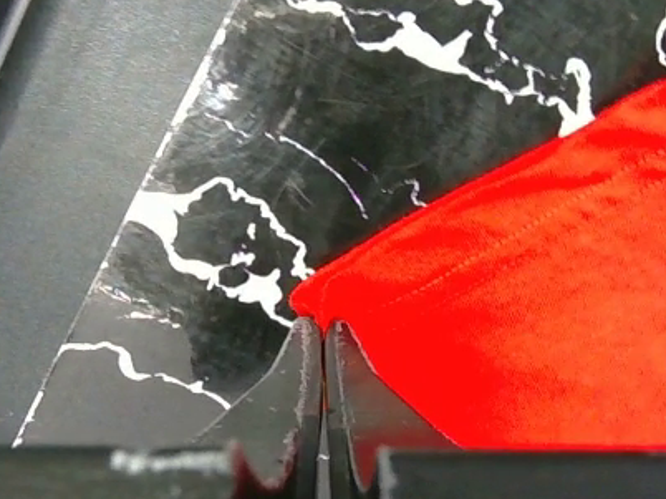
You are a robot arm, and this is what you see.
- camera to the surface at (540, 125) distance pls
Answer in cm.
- 14.5 cm
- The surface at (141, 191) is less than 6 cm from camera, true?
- nope
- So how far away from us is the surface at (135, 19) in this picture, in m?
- 0.143 m
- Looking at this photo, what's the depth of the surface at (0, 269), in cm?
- 15.9 cm
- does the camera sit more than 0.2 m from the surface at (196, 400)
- nope
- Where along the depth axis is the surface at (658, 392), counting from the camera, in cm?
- 16.3 cm
